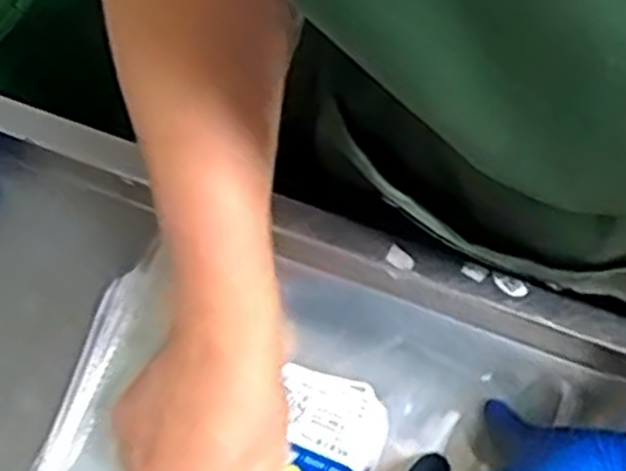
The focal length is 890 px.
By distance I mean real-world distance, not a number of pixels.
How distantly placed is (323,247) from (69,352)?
16.0cm

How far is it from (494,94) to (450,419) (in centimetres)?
28.6

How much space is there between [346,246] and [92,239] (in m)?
0.156

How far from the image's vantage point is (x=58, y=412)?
1.625ft

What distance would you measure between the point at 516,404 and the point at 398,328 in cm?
8.0

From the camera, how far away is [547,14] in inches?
8.82

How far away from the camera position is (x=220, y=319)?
0.402 m

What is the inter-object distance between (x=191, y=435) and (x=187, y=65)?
0.539 feet

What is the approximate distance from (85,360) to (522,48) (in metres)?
0.343

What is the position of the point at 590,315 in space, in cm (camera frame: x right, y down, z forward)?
(15.1, 4.4, 47.8)

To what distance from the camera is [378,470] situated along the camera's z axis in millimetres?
477

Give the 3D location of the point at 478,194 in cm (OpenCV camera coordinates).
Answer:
(7.5, -1.8, 40.3)

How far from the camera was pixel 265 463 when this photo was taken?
16.38 inches

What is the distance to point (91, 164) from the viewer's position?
1.857 ft

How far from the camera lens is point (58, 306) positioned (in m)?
0.532

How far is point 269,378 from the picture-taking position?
16.10 inches

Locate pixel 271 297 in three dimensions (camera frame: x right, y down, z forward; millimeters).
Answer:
(-19, 29, 411)

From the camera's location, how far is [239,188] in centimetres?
41.0
